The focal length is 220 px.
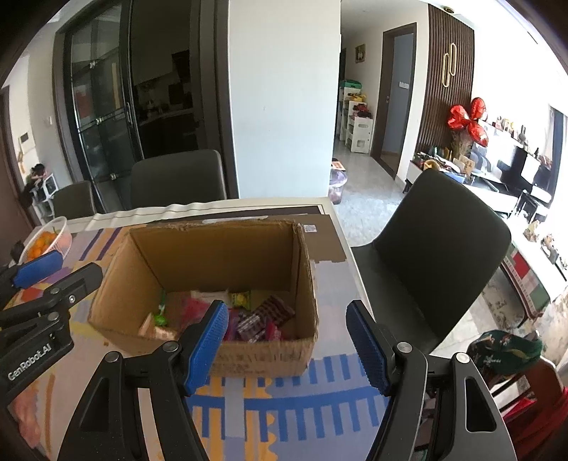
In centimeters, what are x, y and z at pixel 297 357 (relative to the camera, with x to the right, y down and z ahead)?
(0.9, 9.8, 17.1)

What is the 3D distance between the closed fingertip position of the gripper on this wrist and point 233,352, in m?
0.071

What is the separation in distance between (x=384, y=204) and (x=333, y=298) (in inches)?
77.02

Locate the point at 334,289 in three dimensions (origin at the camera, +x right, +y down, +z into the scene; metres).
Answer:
(0.081, 0.078, 0.367)

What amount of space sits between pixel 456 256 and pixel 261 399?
545 millimetres

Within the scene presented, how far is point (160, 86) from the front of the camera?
238.6 cm

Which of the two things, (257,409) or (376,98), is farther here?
(376,98)

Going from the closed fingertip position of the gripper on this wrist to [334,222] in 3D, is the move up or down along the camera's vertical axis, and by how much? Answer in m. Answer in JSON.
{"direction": "up", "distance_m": 0.089}

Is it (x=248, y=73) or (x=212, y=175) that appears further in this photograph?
(x=248, y=73)

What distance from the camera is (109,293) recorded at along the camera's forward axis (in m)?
0.188

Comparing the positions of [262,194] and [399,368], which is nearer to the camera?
[399,368]

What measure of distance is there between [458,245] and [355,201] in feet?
5.420

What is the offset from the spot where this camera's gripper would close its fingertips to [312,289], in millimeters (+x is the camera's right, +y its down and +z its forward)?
(20, 2, 55)

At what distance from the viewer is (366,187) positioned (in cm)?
227.7

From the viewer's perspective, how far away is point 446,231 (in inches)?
18.93

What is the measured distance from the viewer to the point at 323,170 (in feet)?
4.340

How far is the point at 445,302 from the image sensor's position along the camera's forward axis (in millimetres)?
466

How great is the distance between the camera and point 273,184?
4.476ft

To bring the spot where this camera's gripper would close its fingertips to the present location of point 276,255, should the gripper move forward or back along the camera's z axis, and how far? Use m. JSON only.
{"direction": "forward", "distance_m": 0.158}

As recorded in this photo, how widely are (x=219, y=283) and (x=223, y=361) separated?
0.532ft

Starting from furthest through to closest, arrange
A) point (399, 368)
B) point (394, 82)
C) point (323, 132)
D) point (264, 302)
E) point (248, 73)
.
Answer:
point (394, 82) → point (323, 132) → point (248, 73) → point (264, 302) → point (399, 368)

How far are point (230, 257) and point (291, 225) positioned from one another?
0.095 meters

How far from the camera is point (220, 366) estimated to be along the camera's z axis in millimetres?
194

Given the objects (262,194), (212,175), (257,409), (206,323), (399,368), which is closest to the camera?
(399,368)

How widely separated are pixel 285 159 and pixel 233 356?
49.29 inches

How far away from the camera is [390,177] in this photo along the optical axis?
100.69 inches

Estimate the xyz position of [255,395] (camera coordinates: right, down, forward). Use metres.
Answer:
(-0.042, 0.197, 0.233)
